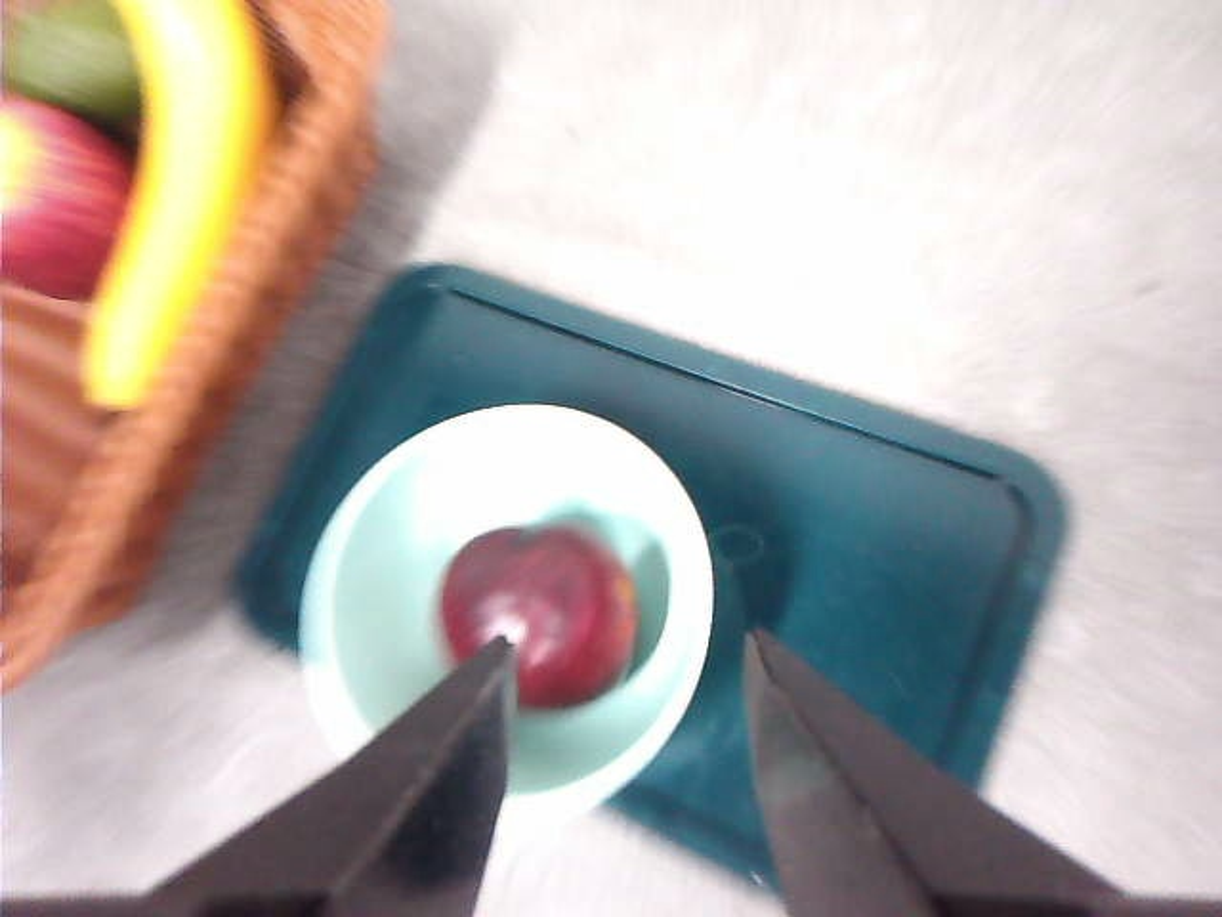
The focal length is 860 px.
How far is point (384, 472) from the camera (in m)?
0.268
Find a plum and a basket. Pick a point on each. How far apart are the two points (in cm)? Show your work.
Plum: at (545, 587), depth: about 24.7 cm
Basket: at (83, 545), depth: about 27.6 cm
Difference in the image plane: about 15.0 cm
Depth difference = 27.6 - 24.7 = 2.9 cm
Straight-line distance = sqrt(difference in the image plane^2 + depth difference^2) = sqrt(15.0^2 + 2.9^2) = 15.3 cm
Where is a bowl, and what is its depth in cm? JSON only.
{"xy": [520, 463], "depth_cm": 28.7}
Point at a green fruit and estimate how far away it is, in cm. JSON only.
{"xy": [69, 62], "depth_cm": 33.2}
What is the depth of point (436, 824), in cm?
8.7
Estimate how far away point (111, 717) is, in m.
0.324
